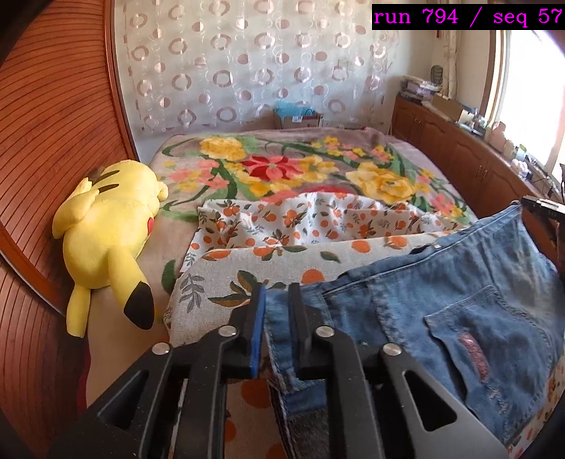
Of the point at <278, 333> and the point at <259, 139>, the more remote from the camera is the point at <259, 139>.
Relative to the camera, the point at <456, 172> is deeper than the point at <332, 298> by 96.6 centimetres.
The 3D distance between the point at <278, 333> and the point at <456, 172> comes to 168.5 centimetres.
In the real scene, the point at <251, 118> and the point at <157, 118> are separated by 76.7 centimetres, point to point.
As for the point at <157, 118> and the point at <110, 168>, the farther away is the point at <157, 118>.
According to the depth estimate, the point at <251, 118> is 152.4 centimetres from the camera.
